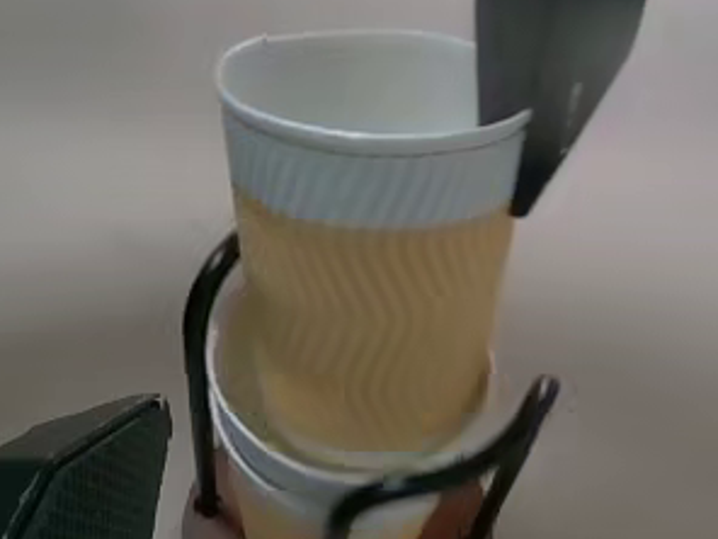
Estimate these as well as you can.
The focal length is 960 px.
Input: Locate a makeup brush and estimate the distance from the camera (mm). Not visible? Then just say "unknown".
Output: unknown
